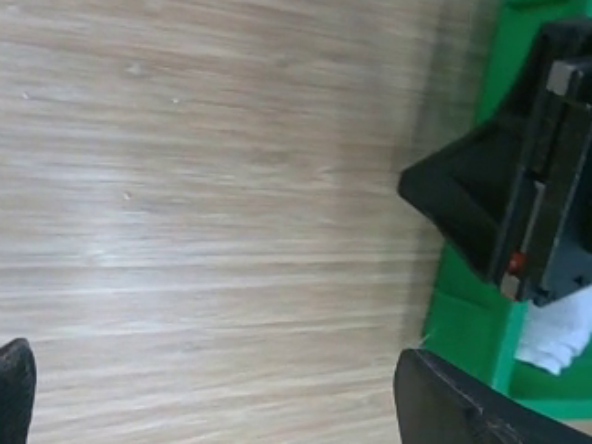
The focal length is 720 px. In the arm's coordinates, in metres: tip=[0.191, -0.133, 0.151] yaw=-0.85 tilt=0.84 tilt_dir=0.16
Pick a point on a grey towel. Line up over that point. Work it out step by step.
Grey towel: pixel (565, 338)
Spot straight below the gripper: (30, 260)
Error right in the picture ≈ 0.250 m
Error up in the picture ≈ -0.055 m
Picture right, in the arm's axes = (cos(yaw), sin(yaw)) = (cos(-0.85), sin(-0.85)) = (0.660, -0.751)
Picture up, in the arm's axes = (-sin(yaw), cos(yaw)) = (0.751, 0.660)
Move = error right · picture right + error up · picture up = 0.250 · (0.660, -0.751) + (-0.055) · (0.751, 0.660) = (0.124, -0.224) m
Goal = tip + move = (0.191, -0.133) + (0.124, -0.224) = (0.315, -0.357) m
Length of the move = √(0.124² + (-0.224)²) = 0.256 m
Lined up to begin with (within 0.02 m)? 0.256 ≥ 0.02, so no
